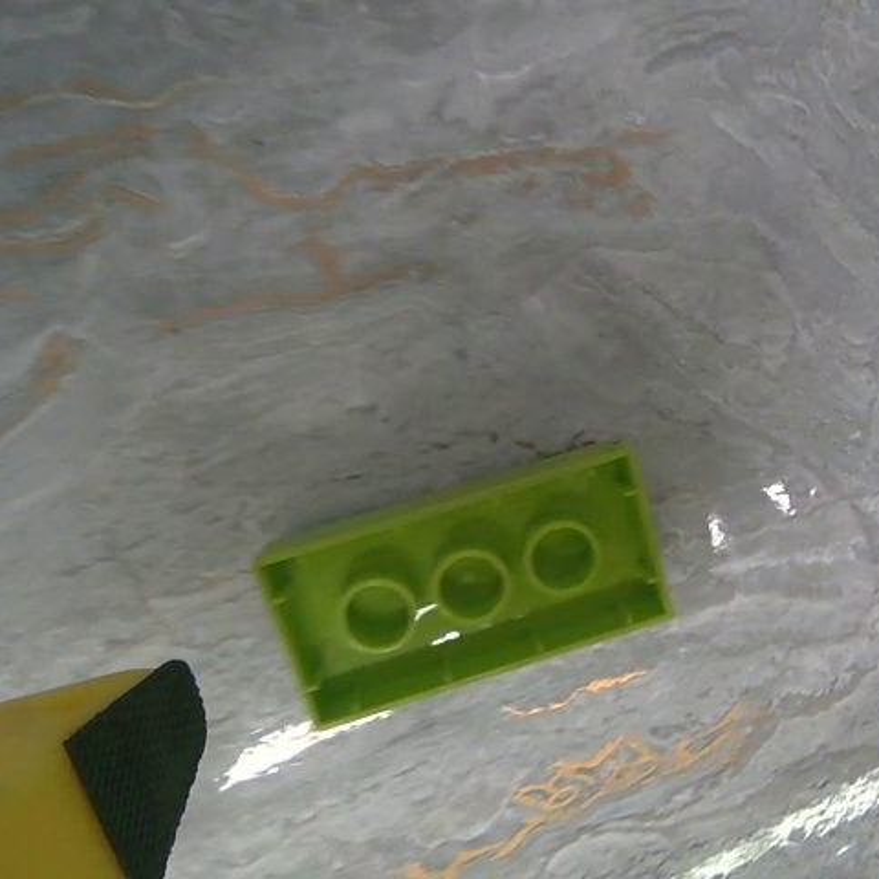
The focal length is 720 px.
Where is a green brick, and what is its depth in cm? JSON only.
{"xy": [455, 586], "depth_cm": 12.2}
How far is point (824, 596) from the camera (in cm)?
14.3
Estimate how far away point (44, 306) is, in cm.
11.4
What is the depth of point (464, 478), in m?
0.13
